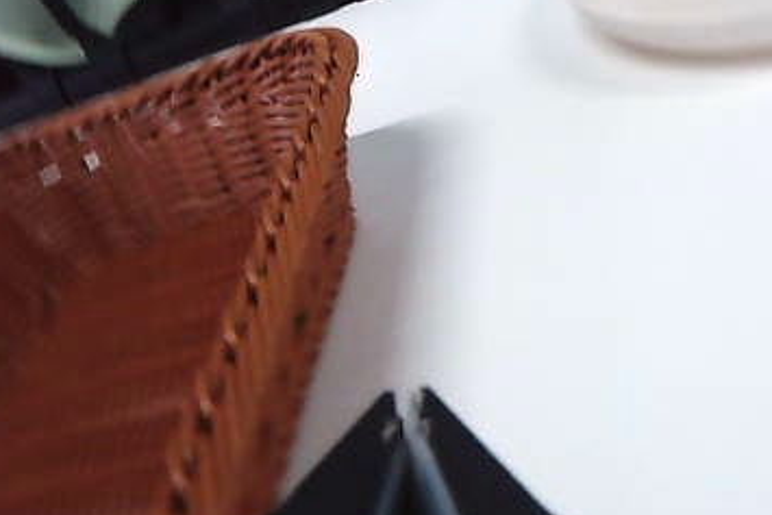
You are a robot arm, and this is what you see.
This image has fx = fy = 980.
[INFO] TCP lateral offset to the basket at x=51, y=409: 0.128 meters to the left.
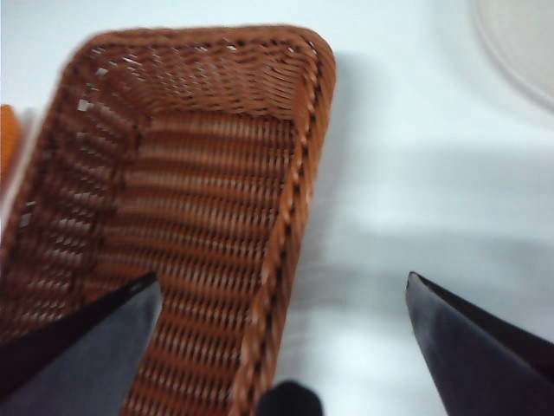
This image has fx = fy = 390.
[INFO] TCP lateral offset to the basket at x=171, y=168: 0.084 meters to the left.
